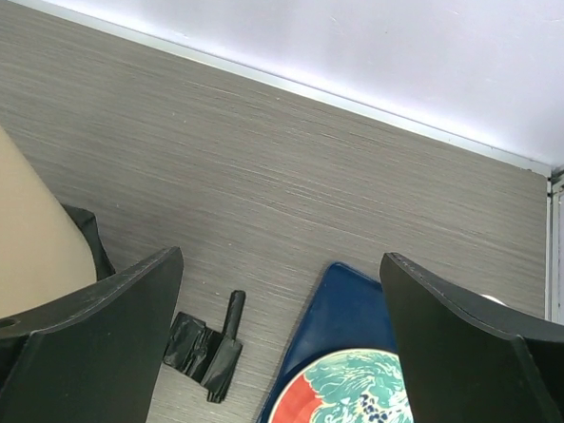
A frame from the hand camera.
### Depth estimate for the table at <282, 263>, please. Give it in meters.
around 0.473 meters

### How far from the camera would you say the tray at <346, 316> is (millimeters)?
around 452 millimeters

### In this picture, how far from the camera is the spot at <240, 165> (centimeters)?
around 52.3 centimeters

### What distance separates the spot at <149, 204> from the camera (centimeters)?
around 48.6 centimeters

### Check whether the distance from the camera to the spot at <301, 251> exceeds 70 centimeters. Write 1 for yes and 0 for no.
0

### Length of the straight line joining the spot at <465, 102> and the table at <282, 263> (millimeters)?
around 360 millimeters

